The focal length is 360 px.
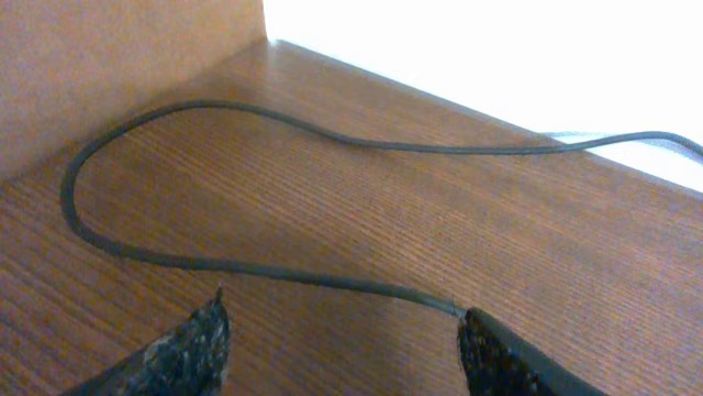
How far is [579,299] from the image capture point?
0.515 feet

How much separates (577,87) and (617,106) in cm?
2.5

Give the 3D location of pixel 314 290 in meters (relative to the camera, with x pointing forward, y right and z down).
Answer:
(0.148, -0.016, 0.038)

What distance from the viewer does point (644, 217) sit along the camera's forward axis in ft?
0.649

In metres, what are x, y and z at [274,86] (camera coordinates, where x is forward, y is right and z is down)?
(0.256, -0.057, -0.081)

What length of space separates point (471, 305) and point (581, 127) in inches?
5.77

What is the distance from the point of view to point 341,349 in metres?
0.133

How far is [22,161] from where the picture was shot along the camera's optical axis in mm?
179

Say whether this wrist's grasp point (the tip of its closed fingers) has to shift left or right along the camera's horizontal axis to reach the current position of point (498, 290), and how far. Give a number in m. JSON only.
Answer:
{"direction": "right", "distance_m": 0.065}

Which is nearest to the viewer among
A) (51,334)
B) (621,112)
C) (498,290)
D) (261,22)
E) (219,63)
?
(51,334)

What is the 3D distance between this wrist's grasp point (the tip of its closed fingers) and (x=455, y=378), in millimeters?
60

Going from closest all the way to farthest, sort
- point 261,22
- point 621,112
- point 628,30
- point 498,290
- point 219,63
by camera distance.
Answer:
point 498,290 → point 628,30 → point 621,112 → point 219,63 → point 261,22

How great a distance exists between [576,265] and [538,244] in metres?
0.019

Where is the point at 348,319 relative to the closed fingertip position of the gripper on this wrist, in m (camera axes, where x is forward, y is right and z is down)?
(0.046, -0.001, 0.014)

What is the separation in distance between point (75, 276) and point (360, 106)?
185mm

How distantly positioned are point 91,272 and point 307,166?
0.361ft

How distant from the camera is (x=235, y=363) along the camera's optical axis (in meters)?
0.126

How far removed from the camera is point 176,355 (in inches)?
2.62

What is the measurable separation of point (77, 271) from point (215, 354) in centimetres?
10.0

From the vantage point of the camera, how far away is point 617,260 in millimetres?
175

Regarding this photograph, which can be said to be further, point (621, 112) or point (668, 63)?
point (621, 112)

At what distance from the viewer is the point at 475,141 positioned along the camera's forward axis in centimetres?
23.2

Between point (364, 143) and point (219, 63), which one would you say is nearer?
point (364, 143)

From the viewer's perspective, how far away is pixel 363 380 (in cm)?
12.6

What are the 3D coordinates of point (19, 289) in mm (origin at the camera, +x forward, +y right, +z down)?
(136, -129, 35)

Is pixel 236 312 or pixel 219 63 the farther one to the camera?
pixel 219 63

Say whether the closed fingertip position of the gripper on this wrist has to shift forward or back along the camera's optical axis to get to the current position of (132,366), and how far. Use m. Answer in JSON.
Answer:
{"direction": "back", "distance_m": 0.034}
